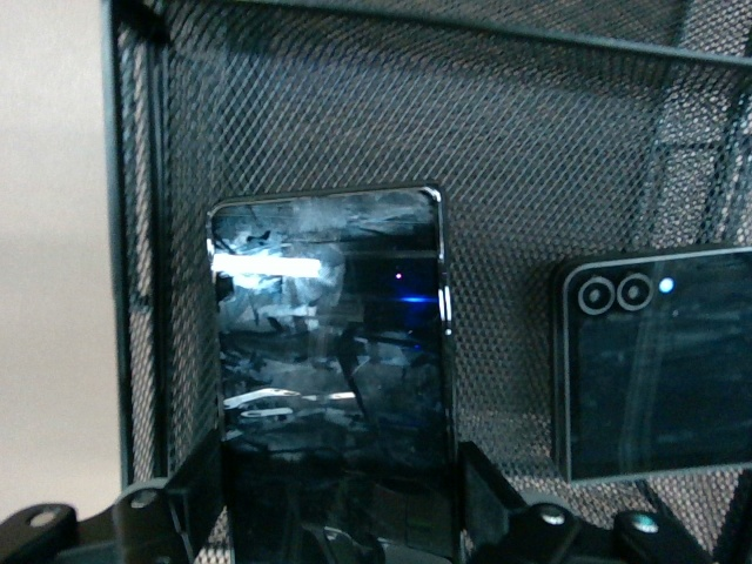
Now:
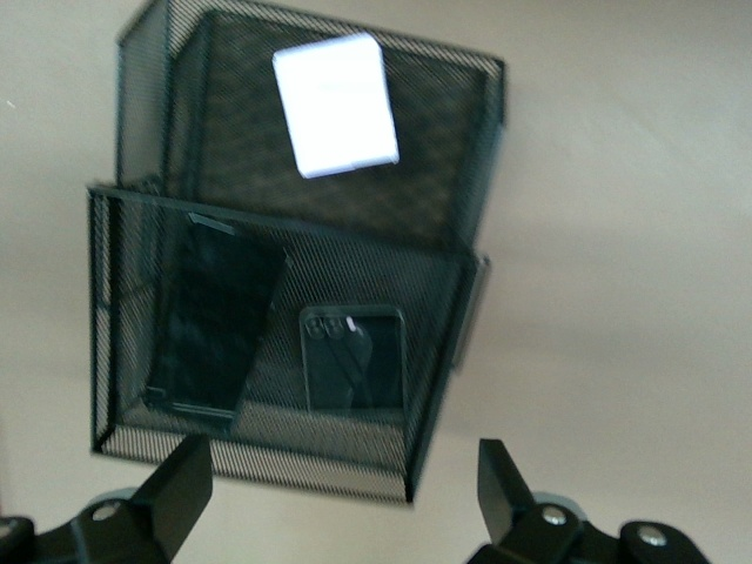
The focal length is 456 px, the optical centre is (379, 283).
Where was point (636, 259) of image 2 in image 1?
out of view
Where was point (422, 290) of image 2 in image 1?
hidden
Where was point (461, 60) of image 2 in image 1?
out of view
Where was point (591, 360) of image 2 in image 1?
out of view
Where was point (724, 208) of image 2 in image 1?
out of view
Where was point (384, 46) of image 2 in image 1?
out of view
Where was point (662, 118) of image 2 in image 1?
out of view
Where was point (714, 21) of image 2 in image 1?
out of view
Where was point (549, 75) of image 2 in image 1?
out of view
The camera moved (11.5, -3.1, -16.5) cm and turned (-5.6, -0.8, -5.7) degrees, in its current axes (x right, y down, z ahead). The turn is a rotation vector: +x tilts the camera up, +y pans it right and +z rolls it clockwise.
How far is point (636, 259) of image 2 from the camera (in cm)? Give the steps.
In image 1: out of view, so can't triangulate
Estimated depth ≈ 44.4 cm
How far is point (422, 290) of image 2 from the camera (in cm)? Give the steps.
In image 1: hidden, so can't triangulate
Estimated depth ≈ 43.2 cm
